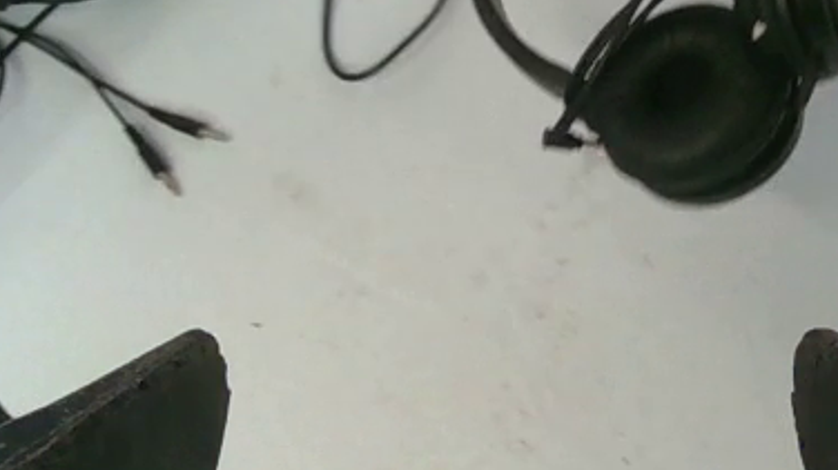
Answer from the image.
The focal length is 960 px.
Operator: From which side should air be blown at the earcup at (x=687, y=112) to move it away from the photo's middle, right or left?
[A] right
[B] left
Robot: B
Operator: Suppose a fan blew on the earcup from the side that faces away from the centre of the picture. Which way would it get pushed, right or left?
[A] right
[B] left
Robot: B
